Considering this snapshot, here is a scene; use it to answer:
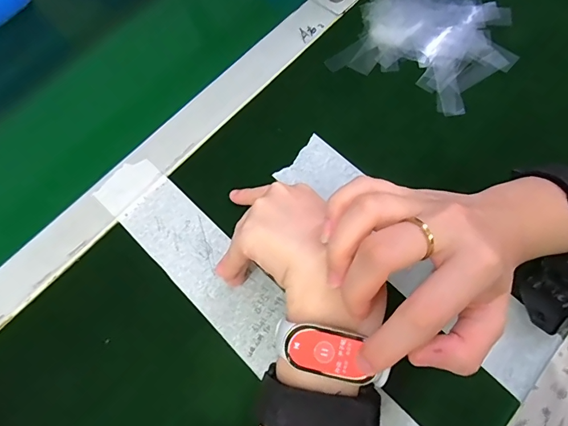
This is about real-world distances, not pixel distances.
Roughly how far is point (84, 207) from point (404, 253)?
0.290 metres

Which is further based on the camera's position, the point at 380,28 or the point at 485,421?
the point at 380,28

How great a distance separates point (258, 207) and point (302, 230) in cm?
3.5

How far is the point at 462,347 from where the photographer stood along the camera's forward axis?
18.3 centimetres

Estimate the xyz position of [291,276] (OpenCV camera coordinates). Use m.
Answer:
(0.005, 0.032, 0.216)

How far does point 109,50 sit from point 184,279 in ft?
1.277

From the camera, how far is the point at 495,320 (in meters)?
0.193

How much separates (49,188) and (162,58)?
23.5 cm

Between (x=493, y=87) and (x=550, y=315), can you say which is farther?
(x=493, y=87)

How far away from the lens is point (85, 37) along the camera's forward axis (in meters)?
0.543

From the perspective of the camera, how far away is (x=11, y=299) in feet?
1.139

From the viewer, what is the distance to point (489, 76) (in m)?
0.339

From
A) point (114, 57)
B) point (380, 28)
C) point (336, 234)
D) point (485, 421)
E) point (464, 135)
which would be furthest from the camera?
point (114, 57)

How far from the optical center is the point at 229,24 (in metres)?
0.543

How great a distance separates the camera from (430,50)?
1.150ft

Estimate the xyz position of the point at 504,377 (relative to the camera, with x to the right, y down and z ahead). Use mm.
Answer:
(144, 107, 264)

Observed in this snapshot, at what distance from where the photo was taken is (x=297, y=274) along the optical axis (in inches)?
8.45

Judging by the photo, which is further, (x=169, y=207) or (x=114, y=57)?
(x=114, y=57)

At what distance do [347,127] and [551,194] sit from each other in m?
0.170

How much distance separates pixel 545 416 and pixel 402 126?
31.3 cm

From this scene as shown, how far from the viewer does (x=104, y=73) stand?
0.574 meters

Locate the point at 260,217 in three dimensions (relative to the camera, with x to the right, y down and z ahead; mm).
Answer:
(-13, 2, 238)

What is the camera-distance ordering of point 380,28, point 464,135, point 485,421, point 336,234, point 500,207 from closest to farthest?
point 336,234
point 500,207
point 485,421
point 464,135
point 380,28
